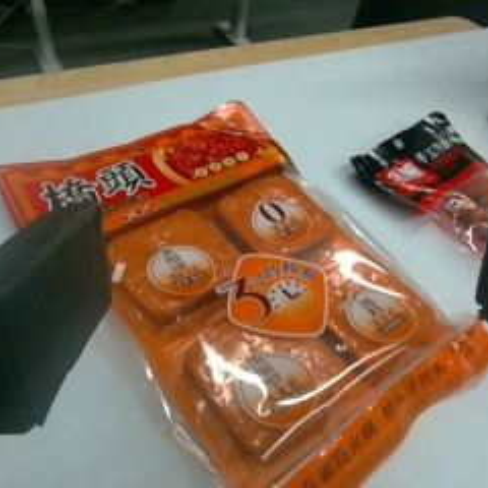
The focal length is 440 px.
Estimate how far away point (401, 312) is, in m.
0.228
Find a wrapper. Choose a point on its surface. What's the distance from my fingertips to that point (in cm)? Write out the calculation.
Where the fingertips would meet: at (285, 225), depth ≈ 10.8 cm
Wrapper: at (297, 350), depth ≈ 20.6 cm
Ahead = object depth - fingertip depth = 20.6 - 10.8 = 9.8 cm
Right of the fingertips ≈ 1.0 cm
Down from the fingertips ≈ 5.4 cm
Distance = sqrt(ahead^2 + right^2 + down^2) = sqrt(9.8^2 + 1.0^2 + 5.4^2) = 11.2 cm
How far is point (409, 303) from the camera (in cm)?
23.4
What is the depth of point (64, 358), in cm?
7.7
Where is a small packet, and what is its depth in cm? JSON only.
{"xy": [423, 167], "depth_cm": 33.8}
